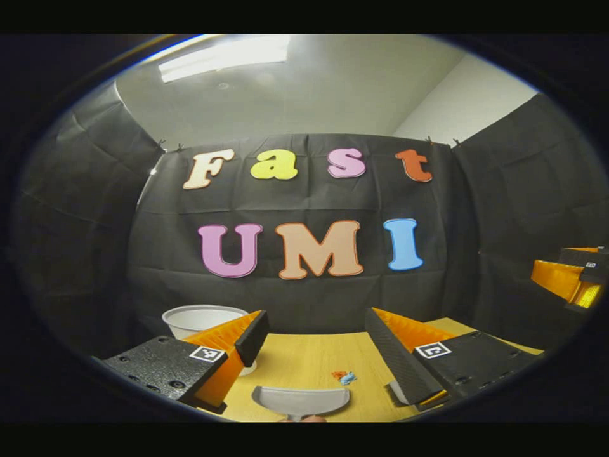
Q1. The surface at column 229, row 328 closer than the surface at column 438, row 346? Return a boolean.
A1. False

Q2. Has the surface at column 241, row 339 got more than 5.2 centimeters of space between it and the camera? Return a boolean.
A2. True

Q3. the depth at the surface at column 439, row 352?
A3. 5.6 centimeters

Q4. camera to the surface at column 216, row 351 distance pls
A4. 6.9 centimeters

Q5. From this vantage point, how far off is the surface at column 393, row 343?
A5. 8.5 centimeters

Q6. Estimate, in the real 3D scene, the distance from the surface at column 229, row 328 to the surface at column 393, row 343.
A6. 10.3 centimeters

